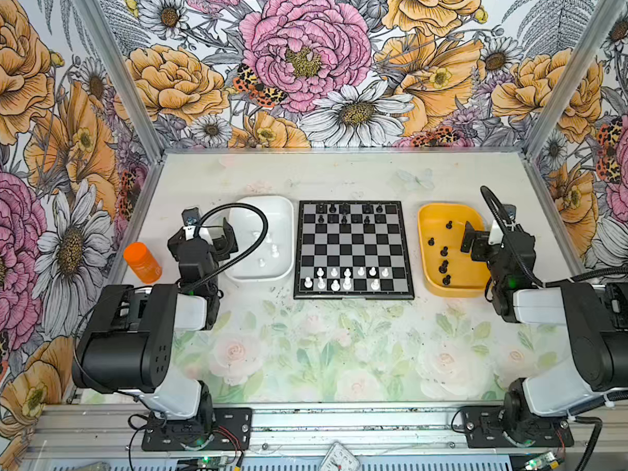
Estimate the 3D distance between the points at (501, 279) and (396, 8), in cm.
66.1
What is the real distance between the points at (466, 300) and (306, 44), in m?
0.747
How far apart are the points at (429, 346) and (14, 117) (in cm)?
93.3
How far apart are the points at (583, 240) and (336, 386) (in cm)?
74.7
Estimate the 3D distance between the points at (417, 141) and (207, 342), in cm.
85.1
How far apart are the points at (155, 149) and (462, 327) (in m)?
1.029
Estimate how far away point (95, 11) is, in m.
0.922
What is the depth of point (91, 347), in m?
0.459
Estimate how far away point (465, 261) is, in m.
0.992
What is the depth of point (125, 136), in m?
1.118
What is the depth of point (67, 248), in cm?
85.8
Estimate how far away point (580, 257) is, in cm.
105.4
